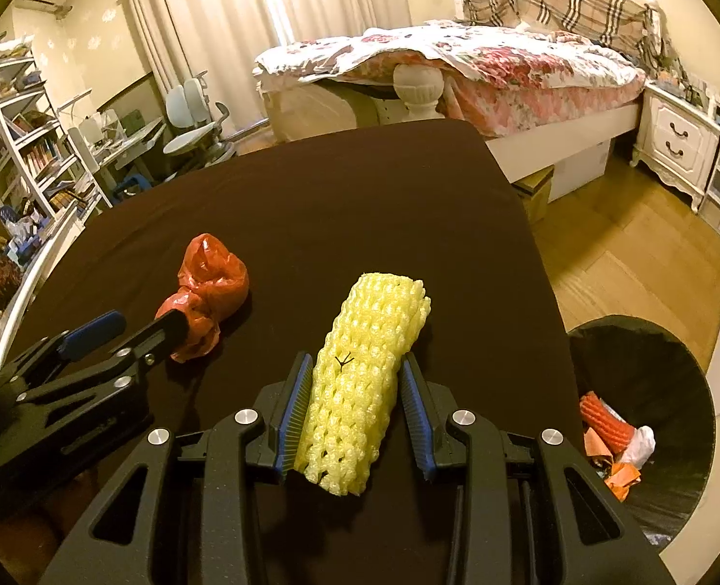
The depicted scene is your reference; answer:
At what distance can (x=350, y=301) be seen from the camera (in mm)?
128

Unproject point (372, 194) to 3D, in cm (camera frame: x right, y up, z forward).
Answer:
(1.0, 7.6, 22.3)

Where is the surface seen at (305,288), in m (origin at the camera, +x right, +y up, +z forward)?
(-0.032, 0.002, 0.175)

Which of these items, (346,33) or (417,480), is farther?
(346,33)

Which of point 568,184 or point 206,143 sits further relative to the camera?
point 206,143

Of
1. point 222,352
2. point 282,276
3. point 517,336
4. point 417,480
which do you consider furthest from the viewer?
point 282,276

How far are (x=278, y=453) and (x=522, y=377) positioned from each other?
0.102m

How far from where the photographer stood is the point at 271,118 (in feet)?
6.025

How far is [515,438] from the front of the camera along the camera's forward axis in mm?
70

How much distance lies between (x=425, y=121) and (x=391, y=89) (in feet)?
0.882

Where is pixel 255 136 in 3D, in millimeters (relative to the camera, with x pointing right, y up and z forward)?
(-932, 1394, 2296)

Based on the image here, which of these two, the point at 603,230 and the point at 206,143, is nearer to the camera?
the point at 603,230

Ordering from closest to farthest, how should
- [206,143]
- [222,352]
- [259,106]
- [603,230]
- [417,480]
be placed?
1. [417,480]
2. [222,352]
3. [603,230]
4. [206,143]
5. [259,106]

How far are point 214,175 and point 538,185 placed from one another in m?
0.910

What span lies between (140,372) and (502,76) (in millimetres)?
747

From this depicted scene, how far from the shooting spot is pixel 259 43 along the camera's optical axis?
5.927 ft

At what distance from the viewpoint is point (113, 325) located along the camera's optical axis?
0.155 metres

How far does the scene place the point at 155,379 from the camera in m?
0.156

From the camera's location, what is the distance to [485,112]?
20.92 inches

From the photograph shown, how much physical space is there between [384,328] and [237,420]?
6.3 centimetres

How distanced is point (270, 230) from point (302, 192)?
52 millimetres

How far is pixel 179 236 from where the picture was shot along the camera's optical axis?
26.3cm

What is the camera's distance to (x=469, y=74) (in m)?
0.421
